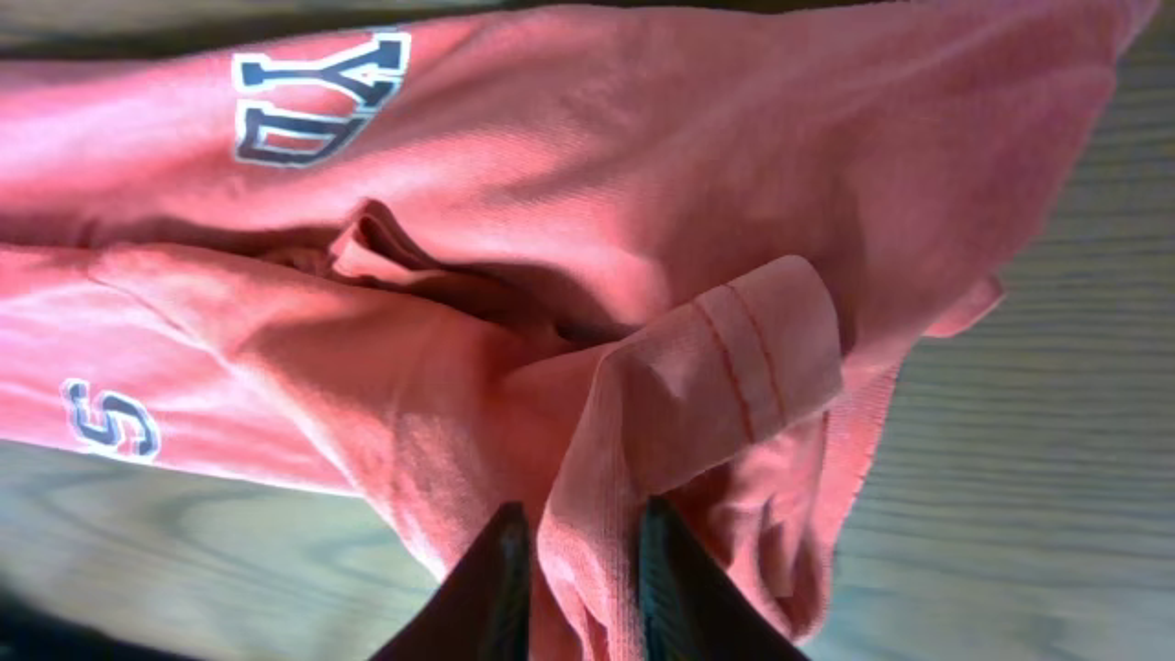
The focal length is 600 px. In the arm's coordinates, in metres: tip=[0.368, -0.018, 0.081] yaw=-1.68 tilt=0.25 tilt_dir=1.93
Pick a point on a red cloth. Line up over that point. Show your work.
Red cloth: pixel (630, 221)
Where the gripper would land: (644, 322)
Offset right in the picture ≈ -0.005 m
Offset up in the picture ≈ 0.027 m
Picture right, in the arm's axes = (cos(yaw), sin(yaw)) = (cos(-1.68), sin(-1.68)) = (-0.109, -0.994)
Picture up, in the arm's axes = (-sin(yaw), cos(yaw)) = (0.994, -0.109)
Move = offset right × picture right + offset up × picture up = -0.005 × (-0.109, -0.994) + 0.027 × (0.994, -0.109) = (0.027, 0.002) m
Target = tip + move = (0.368, -0.018) + (0.027, 0.002) = (0.395, -0.016) m
Length of the move = √(0.027² + 0.002²) = 0.027 m
Lined up to begin with (within 0.02 m)? 0.027 ≥ 0.02, so no
